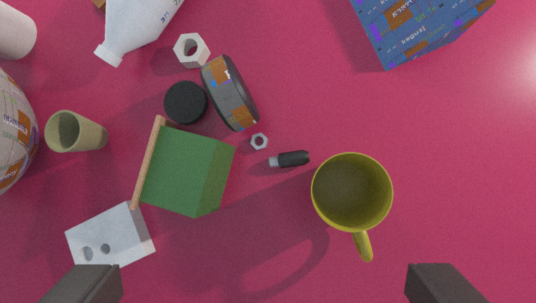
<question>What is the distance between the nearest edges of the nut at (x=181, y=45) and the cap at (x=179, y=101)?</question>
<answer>2.1 cm.</answer>
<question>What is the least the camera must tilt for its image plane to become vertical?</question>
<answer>79 deg.</answer>
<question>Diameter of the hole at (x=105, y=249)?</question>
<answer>1.4 cm.</answer>
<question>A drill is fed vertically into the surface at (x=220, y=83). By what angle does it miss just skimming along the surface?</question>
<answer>88 deg.</answer>
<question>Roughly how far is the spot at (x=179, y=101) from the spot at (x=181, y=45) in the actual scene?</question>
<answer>7.3 cm.</answer>
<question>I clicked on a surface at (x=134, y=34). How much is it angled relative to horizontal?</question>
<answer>68 deg.</answer>
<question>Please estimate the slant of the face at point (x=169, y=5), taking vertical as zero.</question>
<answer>3 deg.</answer>
